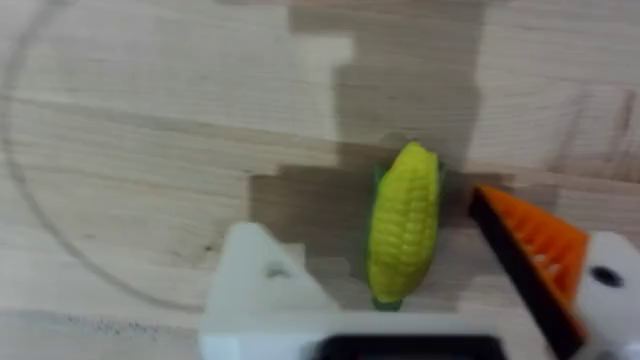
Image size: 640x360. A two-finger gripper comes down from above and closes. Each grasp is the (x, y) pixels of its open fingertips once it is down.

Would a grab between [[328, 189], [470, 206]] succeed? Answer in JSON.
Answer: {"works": true}

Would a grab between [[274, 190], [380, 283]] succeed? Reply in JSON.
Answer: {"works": false, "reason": "finger_hits_object"}

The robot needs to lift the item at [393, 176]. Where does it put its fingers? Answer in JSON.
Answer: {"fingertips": [[343, 219], [445, 222]]}

